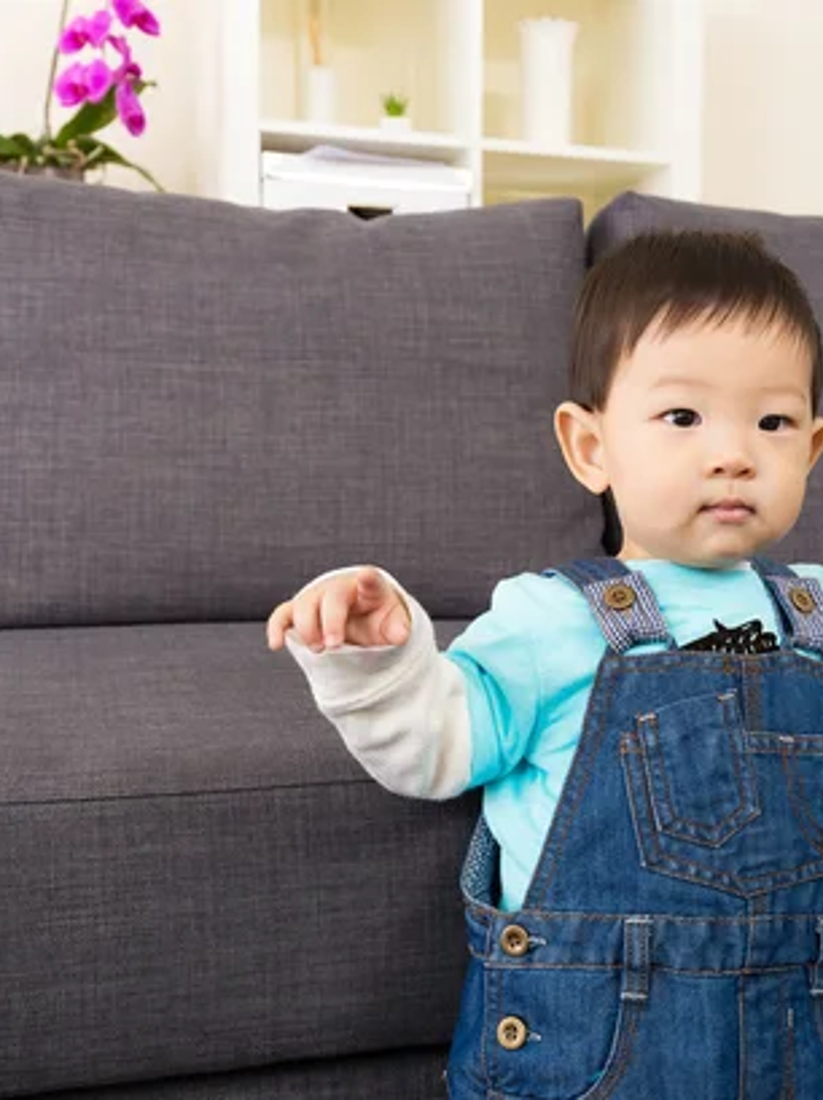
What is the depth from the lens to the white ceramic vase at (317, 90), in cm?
290.6
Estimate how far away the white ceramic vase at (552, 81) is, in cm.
300.2
